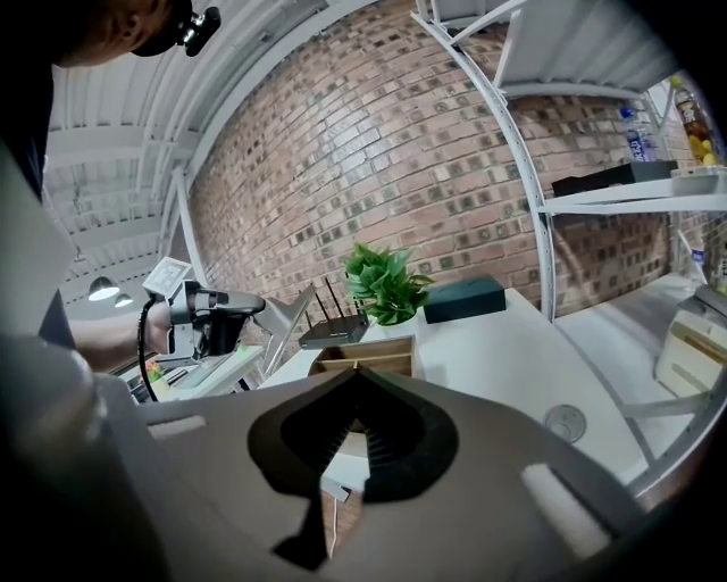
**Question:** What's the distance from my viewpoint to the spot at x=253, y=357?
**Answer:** About 0.742 m.

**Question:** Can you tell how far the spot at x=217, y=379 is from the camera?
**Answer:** About 0.566 m.

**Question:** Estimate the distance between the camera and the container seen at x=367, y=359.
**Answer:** About 0.260 m.

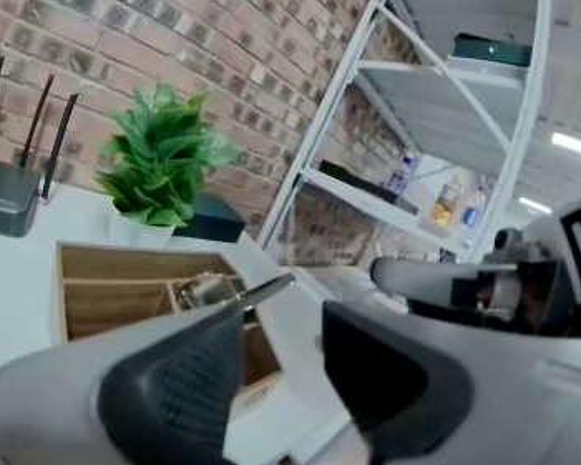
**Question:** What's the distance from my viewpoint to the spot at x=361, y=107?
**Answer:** About 0.923 m.

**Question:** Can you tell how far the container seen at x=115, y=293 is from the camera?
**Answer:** About 0.183 m.

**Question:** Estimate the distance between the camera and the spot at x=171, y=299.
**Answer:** About 0.213 m.

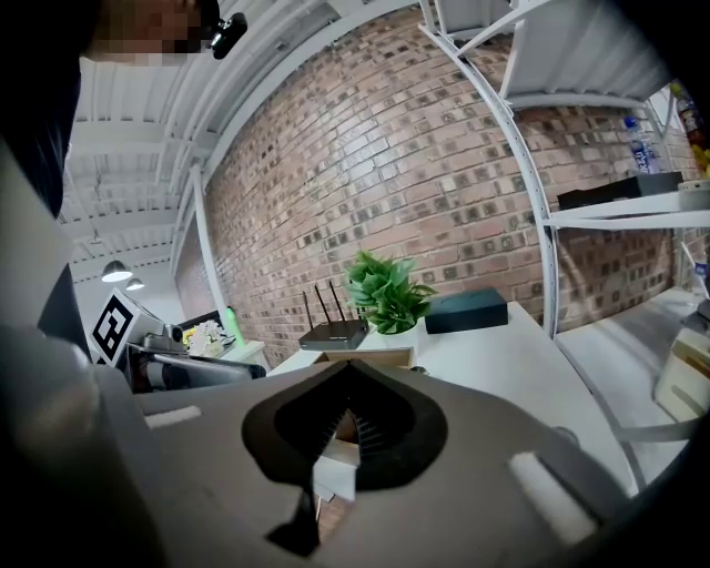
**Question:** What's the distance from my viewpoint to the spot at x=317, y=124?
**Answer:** About 0.634 m.

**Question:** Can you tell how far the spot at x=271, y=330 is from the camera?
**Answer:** About 1.190 m.

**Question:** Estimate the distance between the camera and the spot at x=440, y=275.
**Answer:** About 0.559 m.

